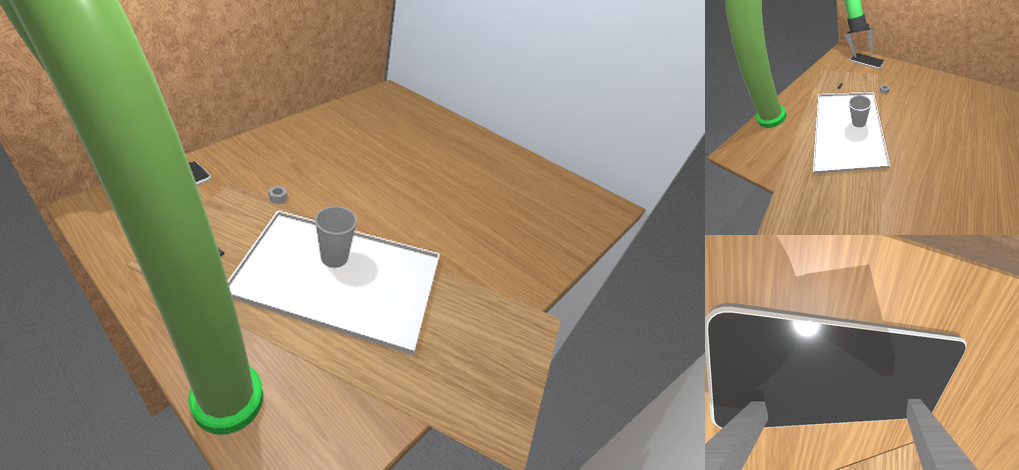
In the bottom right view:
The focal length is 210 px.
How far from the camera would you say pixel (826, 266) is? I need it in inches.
3.9
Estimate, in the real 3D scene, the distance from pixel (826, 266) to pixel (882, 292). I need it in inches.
1.3
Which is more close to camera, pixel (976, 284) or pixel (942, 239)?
pixel (976, 284)
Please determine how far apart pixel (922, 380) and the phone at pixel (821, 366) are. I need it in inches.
2.9
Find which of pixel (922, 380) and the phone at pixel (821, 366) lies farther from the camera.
pixel (922, 380)
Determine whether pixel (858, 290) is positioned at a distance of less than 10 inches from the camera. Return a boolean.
true
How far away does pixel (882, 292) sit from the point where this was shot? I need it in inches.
4.5
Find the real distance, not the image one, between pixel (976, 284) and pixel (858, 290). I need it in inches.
3.0
